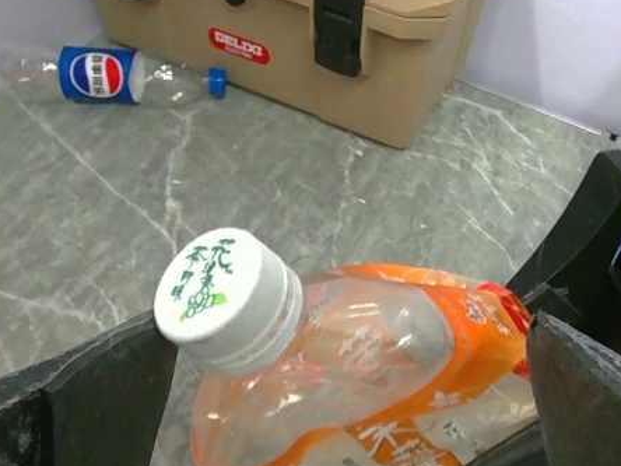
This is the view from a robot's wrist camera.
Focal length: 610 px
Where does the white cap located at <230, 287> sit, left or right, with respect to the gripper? Looks like left.
